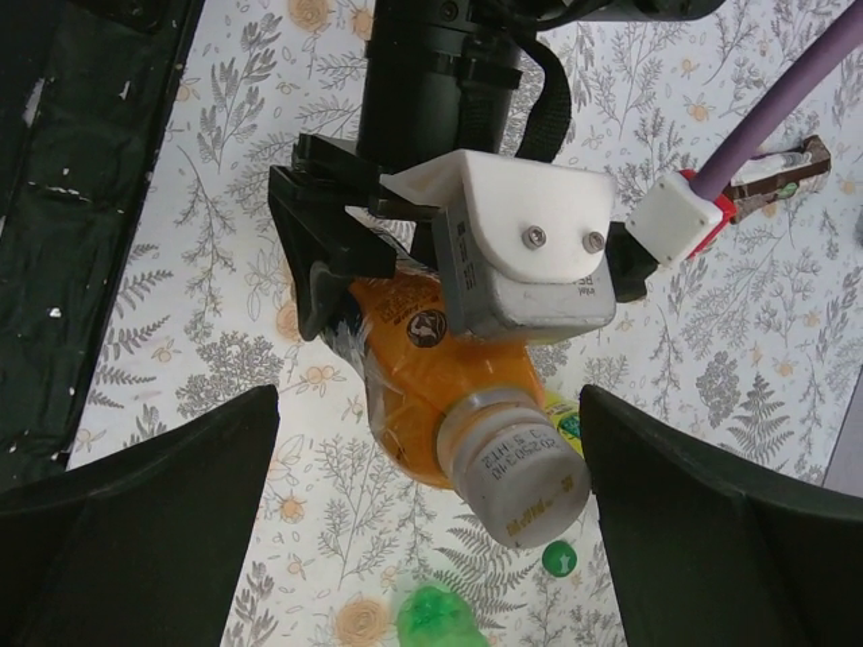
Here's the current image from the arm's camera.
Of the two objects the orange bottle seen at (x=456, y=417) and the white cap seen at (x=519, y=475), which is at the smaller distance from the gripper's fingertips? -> The orange bottle
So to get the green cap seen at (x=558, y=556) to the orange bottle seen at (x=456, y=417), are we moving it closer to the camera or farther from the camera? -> Closer
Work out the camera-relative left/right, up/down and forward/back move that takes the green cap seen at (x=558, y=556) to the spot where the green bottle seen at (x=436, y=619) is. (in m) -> Left: 0.109m, down: 0.025m, back: 0.058m
